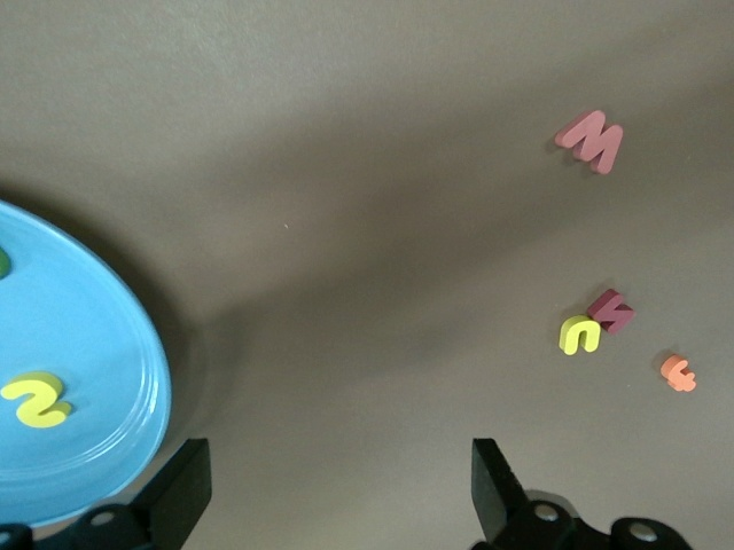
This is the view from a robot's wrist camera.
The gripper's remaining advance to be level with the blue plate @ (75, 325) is 63 mm.
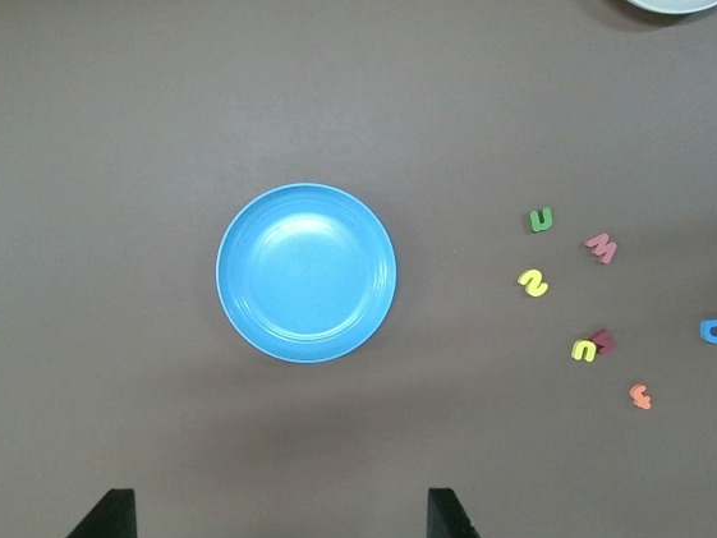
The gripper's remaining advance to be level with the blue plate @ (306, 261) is 404 mm.
